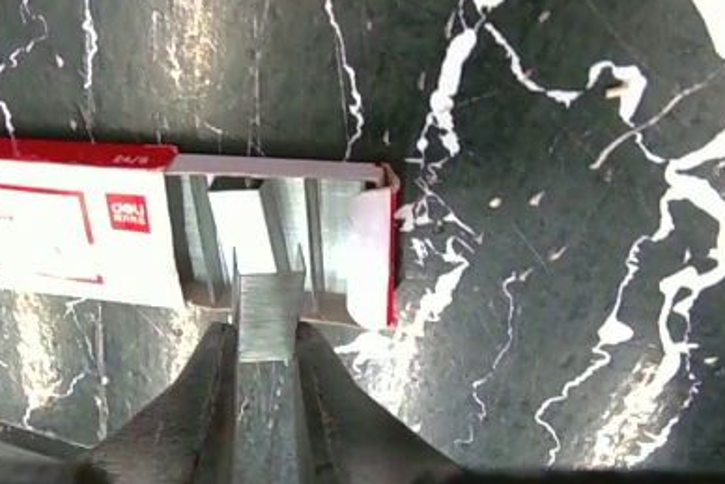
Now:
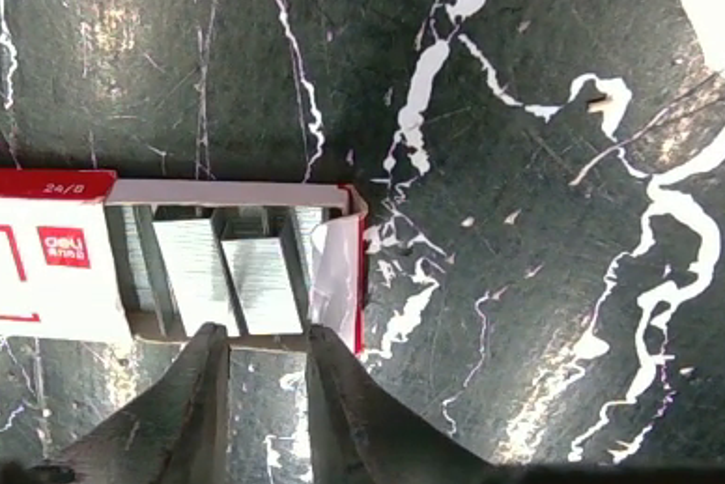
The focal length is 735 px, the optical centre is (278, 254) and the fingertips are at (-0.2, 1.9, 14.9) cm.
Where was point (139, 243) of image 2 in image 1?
[194, 213]
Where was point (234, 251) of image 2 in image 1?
[279, 222]
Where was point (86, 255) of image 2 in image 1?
[147, 220]
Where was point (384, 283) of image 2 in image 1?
[417, 261]
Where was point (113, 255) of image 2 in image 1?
[170, 221]
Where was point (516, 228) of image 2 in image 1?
[540, 210]
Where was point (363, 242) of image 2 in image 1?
[396, 217]
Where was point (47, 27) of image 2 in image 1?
[124, 15]
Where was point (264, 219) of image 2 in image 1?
[307, 192]
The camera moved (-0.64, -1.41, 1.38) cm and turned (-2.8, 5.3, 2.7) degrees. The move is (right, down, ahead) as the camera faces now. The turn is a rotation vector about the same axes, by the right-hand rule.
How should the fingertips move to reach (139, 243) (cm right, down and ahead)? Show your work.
Same point in image 1: (194, 213)
Lens distortion: small
With the camera's turn undone = (194, 213) rotated by (2.8, -5.3, -2.7) degrees = (121, 182)
Shift in y = 182 − 243 = -61 px
Pixels from centre = 182 − 254 = -72 px
Depth = (focal length × move down − pixels from centre × move ahead) ÷ shift = (735 × (-1.41) − (-72) × 1.38) ÷ (-61) = (-1036.35 − (-99.36)) ÷ (-61) = -936.99 ÷ (-61) = 15.4 cm
Right of the camera = (x − centre x) × depth ÷ focal length = (139 − 278) × 15.4 ÷ 735 = -2.9 cm
Down from the camera = (y − centre y) × depth ÷ focal length = (243 − 254) × 15.4 ÷ 735 = -0.2 cm
From the fingertips = (right, down, depth) − fingertips = (-2.9, -0.2, 15.4) − (-0.2, 1.9, 14.9) = (-2.7, -2.1, 0.5) cm
Would closing now pinch that exact spot? no
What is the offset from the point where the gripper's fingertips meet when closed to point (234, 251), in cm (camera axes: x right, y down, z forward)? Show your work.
Same point in image 1: (279, 222)
Lens distortion: small
With the camera's turn undone = (279, 222) rotated by (2.8, -5.3, -2.7) degrees = (208, 187)
Shift in y = 187 − 251 = -64 px
Pixels from centre = 187 − 254 = -67 px
Depth = (focal length × move down − pixels from centre × move ahead) ÷ shift = (735 × (-1.41) − (-67) × 1.38) ÷ (-64) = (-1036.35 − (-92.46)) ÷ (-64) = -943.89 ÷ (-64) = 14.7 cm
Right of the camera = (x − centre x) × depth ÷ focal length = (234 − 278) × 14.7 ÷ 735 = -0.9 cm
Down from the camera = (y − centre y) × depth ÷ focal length = (251 − 254) × 14.7 ÷ 735 = -0.1 cm
From the fingertips = (right, down, depth) − fingertips = (-0.9, -0.1, 14.7) − (-0.2, 1.9, 14.9) = (-0.7, -2.0, -0.2) cm
Would closing now pinch that exact spot? maybe
